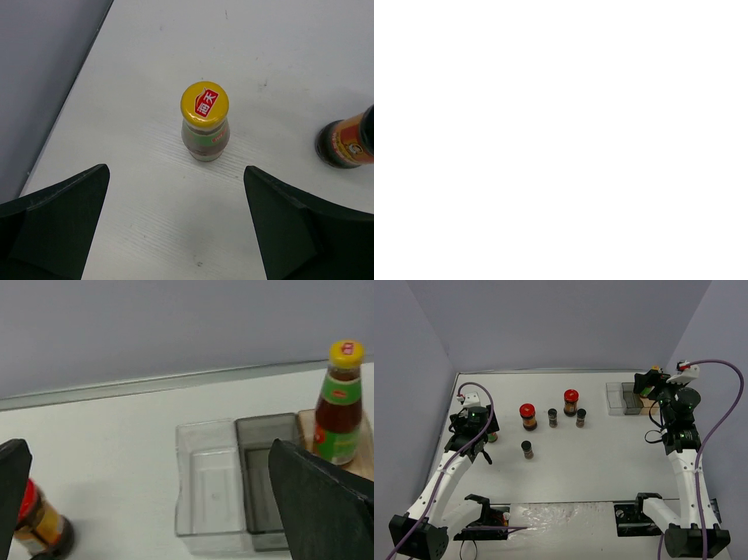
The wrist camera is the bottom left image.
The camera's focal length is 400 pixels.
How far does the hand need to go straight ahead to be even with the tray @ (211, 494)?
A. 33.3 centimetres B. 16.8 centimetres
B. 16.8 centimetres
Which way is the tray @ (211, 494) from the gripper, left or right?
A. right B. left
A. right
